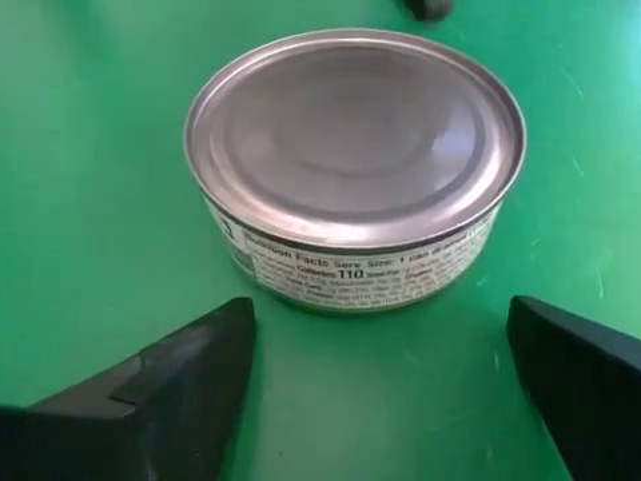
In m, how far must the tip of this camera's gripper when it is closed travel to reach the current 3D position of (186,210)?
0.065

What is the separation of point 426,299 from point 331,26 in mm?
137

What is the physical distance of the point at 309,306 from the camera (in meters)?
0.106

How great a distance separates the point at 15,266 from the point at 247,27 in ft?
0.430

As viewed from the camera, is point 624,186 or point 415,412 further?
point 624,186

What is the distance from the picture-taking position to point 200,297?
0.111 m

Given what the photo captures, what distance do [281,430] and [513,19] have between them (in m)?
0.192

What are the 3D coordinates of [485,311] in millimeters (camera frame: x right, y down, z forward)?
(41, 18, 104)

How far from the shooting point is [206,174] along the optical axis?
0.098 metres

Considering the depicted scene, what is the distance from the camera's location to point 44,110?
0.160 meters

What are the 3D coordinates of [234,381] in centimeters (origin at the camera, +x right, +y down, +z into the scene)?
(-1.8, 3.0, 9.4)

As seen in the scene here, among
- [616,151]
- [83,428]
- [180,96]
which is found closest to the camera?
[83,428]

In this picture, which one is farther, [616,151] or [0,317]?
[616,151]

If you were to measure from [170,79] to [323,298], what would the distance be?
116 millimetres

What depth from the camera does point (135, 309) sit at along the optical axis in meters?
0.110

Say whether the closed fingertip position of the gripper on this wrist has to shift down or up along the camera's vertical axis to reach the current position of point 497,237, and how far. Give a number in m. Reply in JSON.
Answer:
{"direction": "up", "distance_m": 0.020}

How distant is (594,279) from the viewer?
0.108 metres

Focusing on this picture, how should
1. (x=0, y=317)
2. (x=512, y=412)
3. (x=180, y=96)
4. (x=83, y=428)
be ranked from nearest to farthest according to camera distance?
(x=83, y=428) → (x=512, y=412) → (x=0, y=317) → (x=180, y=96)

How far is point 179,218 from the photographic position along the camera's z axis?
127mm

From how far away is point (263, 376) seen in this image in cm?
9.9

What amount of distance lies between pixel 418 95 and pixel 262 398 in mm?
84

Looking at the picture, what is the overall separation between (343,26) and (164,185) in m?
0.109

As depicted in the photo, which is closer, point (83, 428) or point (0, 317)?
point (83, 428)

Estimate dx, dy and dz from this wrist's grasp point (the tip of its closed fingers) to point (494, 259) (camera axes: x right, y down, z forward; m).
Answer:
(0.030, -0.014, 0.004)

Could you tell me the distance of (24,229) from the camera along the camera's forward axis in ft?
0.417

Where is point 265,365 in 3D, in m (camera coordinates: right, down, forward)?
(-0.013, 0.029, 0.100)

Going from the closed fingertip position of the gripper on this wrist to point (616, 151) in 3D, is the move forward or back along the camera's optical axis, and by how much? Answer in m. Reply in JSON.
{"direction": "forward", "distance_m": 0.026}
